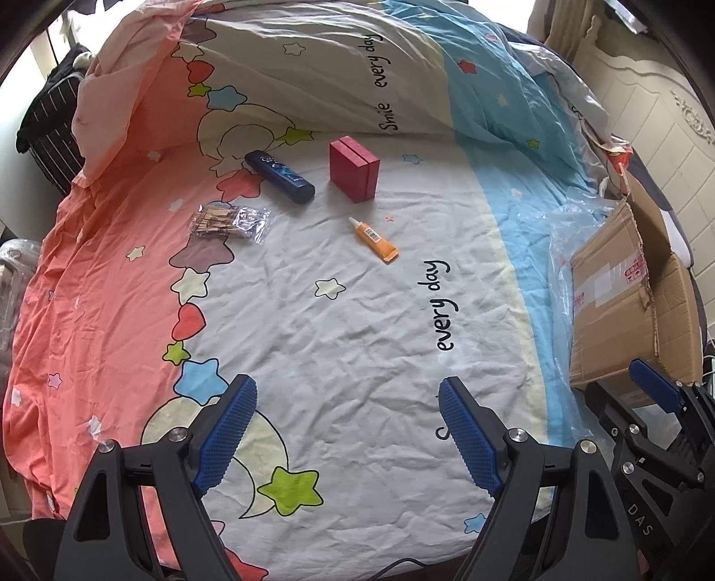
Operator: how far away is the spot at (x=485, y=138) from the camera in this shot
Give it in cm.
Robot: 41.4 cm
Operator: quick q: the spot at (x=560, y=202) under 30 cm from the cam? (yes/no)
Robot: No
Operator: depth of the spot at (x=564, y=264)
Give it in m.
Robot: 0.341 m
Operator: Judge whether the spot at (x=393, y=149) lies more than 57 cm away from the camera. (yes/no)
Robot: No
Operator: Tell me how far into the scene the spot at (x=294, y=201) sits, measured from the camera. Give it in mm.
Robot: 349 mm
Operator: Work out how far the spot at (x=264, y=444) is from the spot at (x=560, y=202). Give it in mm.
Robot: 628 mm
